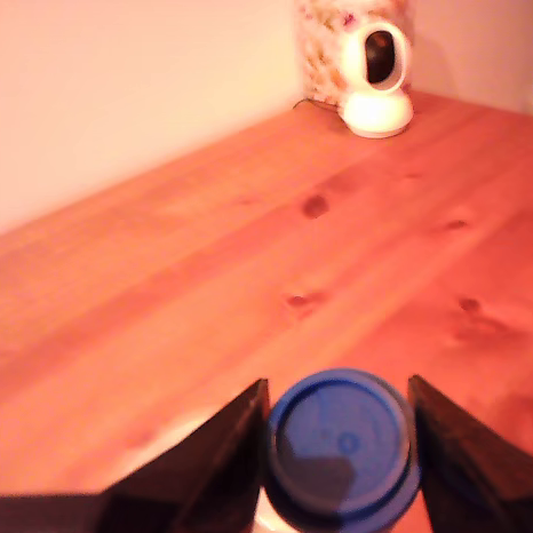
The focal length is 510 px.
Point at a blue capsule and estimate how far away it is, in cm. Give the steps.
Pixel: (340, 453)
Opposite edges: (260, 471), (417, 448)
Size in the image = √((417 − 260)² + (471 − 448)²) = 159 px
Real size ≈ 3.4 cm
Distance = focal length × real size ÷ size in the image = 510 × 3.4 ÷ 159 = 10.9 cm
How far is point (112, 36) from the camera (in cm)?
52.2
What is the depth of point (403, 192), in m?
0.514
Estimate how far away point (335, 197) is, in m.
0.519
